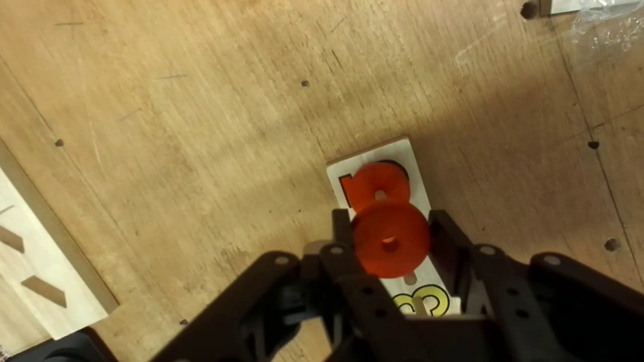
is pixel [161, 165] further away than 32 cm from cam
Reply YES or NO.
NO

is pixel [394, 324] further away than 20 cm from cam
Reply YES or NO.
NO

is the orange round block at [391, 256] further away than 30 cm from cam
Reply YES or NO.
NO

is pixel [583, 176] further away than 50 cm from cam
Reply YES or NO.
NO

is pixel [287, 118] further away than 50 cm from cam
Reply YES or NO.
NO

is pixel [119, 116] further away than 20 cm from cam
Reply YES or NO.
YES

